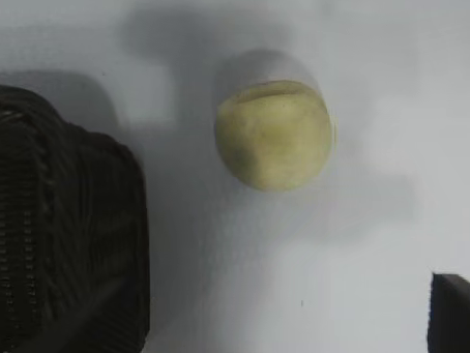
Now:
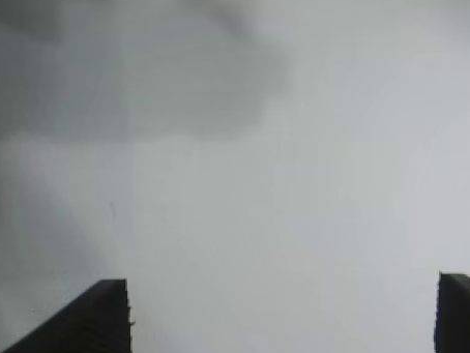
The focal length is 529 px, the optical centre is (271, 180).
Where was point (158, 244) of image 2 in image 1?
[318, 254]
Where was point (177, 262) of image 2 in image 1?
[334, 274]
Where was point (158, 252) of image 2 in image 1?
[317, 261]
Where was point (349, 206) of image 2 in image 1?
out of view
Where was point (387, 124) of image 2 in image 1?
out of view
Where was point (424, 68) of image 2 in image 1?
out of view
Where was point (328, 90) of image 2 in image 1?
out of view
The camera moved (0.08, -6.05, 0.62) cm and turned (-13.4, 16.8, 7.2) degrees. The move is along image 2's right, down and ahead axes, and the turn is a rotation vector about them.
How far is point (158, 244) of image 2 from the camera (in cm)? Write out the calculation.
In image 1: (318, 254)
Lens distortion: small
Corrected for the turn = (318, 254) rotated by (13.4, -16.8, -7.2) degrees = (162, 133)
Disparity in y = 133 - 244 = -111 px
Pixels from centre = 133 - 180 = -47 px
Depth = (focal length × move down - pixels from centre × move ahead) / disparity = (529 × (-6.05) - (-47) × 0.62) / (-111) = (-3200.45 - (-29.14)) / (-111) = -3171.31 / (-111) = 28.6 cm
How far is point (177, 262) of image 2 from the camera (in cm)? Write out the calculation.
In image 1: (334, 274)
Lens distortion: small
Corrected for the turn = (334, 274) rotated by (13.4, -16.8, -7.2) degrees = (181, 150)
Disparity in y = 150 - 262 = -112 px
Pixels from centre = 150 - 180 = -30 px
Depth = (focal length × move down - pixels from centre × move ahead) / disparity = (529 × (-6.05) - (-30) × 0.62) / (-112) = (-3200.45 - (-18.6)) / (-112) = -3181.85 / (-112) = 28.4 cm
